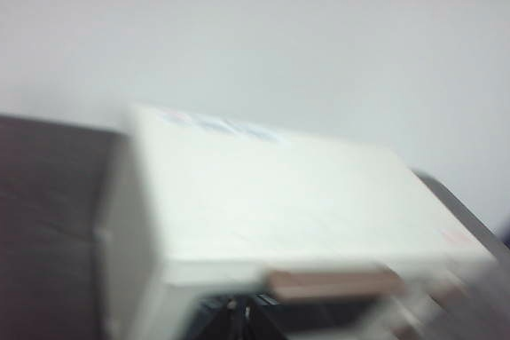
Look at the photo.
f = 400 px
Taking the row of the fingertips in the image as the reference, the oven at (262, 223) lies above it.
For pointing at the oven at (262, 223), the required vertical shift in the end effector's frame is down.
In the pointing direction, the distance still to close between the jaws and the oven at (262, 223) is 7.9 inches.
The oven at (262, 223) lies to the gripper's right.
